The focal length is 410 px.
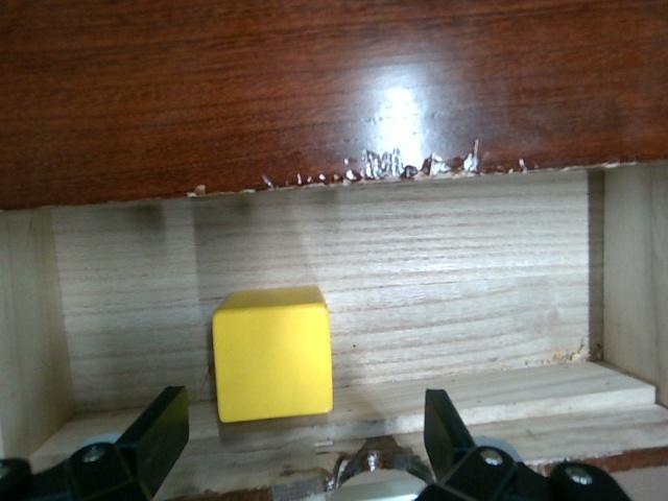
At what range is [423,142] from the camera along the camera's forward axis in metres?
0.135

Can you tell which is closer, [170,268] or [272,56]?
[272,56]

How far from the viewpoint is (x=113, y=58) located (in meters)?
0.125

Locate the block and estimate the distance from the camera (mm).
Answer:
[275, 353], 170 mm

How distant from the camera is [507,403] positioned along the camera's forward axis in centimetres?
20.3

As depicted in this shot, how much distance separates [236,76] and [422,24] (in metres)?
0.064

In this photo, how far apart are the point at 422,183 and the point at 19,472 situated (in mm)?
200

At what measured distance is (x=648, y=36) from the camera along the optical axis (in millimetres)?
141

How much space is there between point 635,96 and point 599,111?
1.4 centimetres

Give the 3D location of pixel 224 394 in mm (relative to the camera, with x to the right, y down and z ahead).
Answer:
(-47, 60, 170)

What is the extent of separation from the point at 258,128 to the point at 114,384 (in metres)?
0.167

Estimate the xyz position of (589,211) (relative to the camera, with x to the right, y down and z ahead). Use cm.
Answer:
(14.8, -2.4, 23.5)

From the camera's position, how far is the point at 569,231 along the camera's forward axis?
0.235 meters

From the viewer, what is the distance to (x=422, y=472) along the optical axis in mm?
175

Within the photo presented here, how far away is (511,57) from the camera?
137mm

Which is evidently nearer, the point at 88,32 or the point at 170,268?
the point at 88,32

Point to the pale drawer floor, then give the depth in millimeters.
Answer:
[470, 293], 231 millimeters

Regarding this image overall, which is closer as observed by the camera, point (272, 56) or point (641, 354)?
point (272, 56)

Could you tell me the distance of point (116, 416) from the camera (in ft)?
0.682
